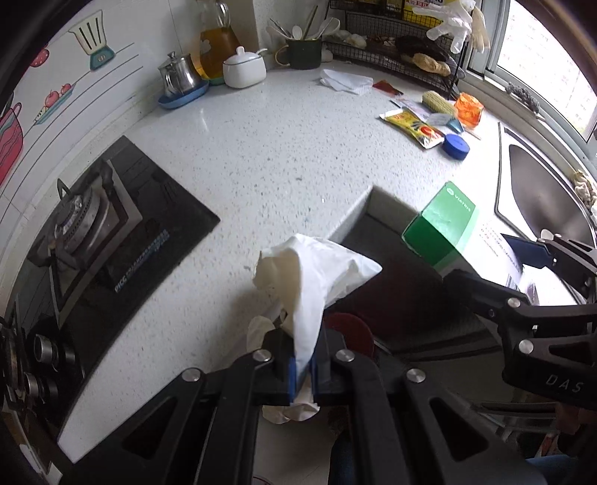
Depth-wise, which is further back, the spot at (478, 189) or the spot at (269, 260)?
the spot at (478, 189)

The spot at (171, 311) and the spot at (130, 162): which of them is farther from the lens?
the spot at (130, 162)

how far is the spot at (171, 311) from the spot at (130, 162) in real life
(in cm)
around 28.9cm

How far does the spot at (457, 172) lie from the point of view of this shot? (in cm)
around 25.2cm

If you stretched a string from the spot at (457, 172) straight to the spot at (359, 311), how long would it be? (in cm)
around 52.1cm

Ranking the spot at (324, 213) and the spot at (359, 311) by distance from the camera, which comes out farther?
the spot at (359, 311)

